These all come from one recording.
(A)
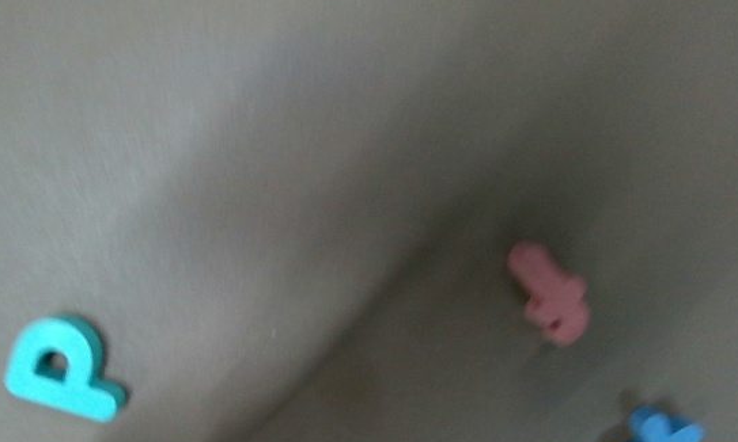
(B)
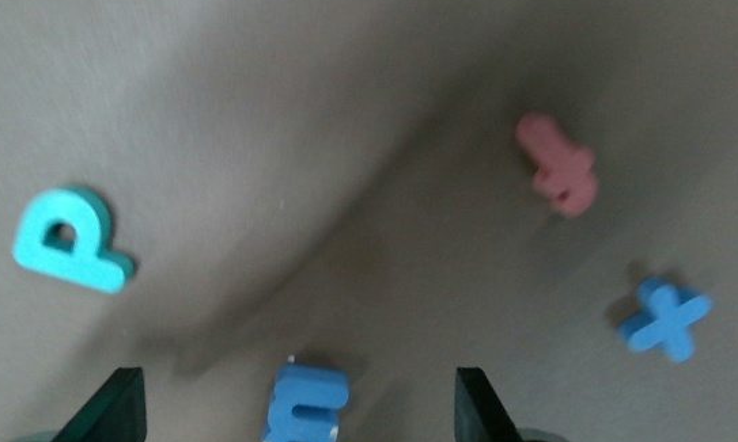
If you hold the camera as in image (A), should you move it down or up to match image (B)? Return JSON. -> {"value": "down"}
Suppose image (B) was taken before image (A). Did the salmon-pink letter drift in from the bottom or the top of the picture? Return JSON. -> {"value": "the top"}
